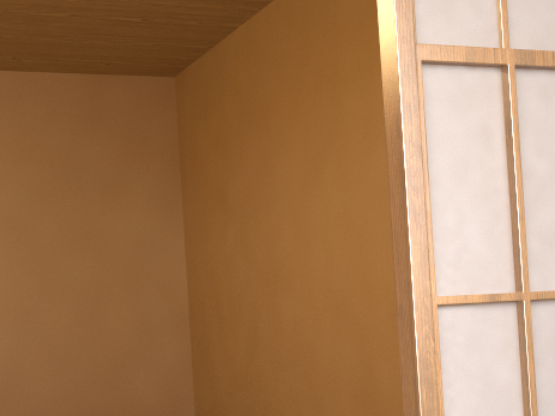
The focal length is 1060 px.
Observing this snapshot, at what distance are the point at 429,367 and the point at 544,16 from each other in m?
2.06

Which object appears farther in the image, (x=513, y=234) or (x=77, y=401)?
(x=77, y=401)

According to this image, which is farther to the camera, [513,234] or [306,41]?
[306,41]

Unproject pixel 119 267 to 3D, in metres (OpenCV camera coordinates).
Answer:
(-1.08, 0.41, 7.20)

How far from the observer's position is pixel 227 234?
668 cm

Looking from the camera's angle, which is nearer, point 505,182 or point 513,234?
point 513,234

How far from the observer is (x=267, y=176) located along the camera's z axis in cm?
609

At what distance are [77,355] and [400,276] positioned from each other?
6.00m

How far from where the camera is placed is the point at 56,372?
693 centimetres

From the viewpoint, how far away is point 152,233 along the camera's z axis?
7.33 m

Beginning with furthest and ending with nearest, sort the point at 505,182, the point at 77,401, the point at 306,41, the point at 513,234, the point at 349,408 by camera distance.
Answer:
the point at 77,401 > the point at 306,41 > the point at 349,408 > the point at 505,182 > the point at 513,234

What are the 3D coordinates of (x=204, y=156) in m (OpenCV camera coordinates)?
(-0.48, -0.33, 7.03)

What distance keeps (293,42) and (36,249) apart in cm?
237

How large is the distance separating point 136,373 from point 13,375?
2.72ft

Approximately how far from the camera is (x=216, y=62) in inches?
268

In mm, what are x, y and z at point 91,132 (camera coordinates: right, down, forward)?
(-1260, -508, 7253)

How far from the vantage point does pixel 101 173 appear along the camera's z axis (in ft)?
23.8

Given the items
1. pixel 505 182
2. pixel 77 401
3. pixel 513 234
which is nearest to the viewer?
pixel 513 234

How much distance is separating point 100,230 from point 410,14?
606 centimetres

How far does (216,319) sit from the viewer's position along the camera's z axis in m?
6.87

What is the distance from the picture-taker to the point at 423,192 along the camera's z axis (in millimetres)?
1258

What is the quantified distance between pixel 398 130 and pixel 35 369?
236 inches

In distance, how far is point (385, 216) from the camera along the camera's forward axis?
4.88m
